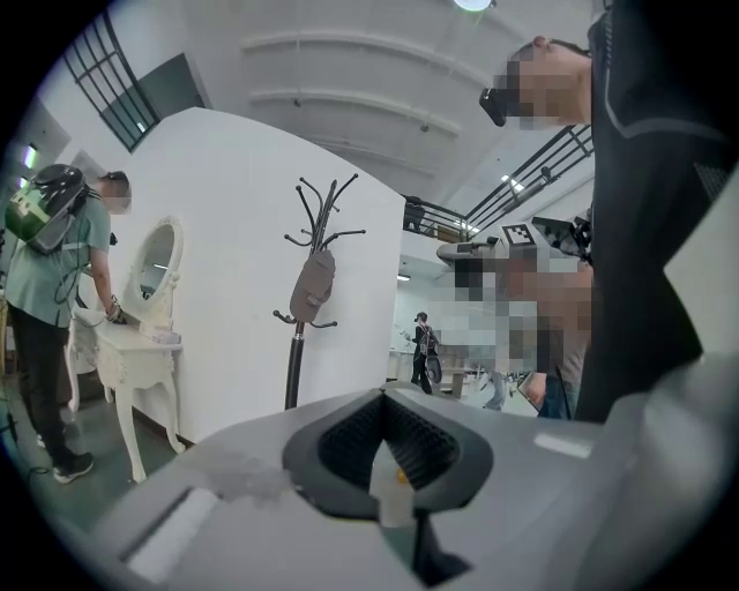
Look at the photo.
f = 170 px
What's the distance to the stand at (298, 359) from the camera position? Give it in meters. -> Around 0.618 m.
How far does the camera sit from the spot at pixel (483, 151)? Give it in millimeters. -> I'd estimate 2959 mm.
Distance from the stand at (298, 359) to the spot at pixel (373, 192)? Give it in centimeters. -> They're about 117.6 cm apart.
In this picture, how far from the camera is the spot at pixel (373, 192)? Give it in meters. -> Around 1.152 m.
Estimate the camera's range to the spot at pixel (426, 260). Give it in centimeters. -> It's about 304.3 cm away.
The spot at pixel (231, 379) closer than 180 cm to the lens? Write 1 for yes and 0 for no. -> 1
